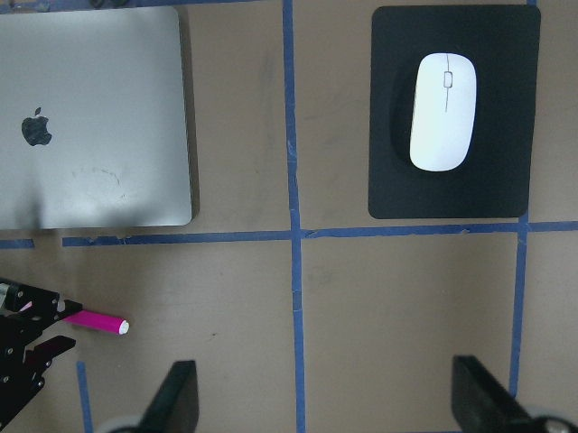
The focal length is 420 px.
the white mouse near 444,103 offset left or right of the fingertips - 13 cm to the right.
Up or down in image to aim the fingers at the white mouse near 444,103 - Up.
